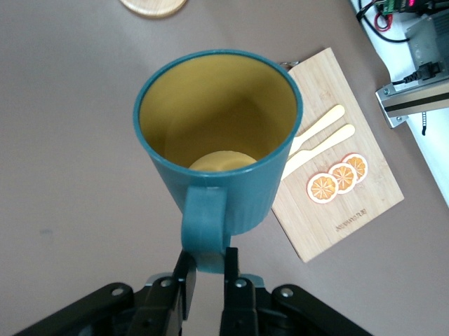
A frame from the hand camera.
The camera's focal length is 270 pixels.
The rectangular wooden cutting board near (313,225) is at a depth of 51 cm.
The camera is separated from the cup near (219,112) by 17 cm.
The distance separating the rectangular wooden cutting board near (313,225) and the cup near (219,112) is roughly 41 cm.
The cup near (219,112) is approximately 7 cm in width.
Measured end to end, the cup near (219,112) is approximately 10 cm.
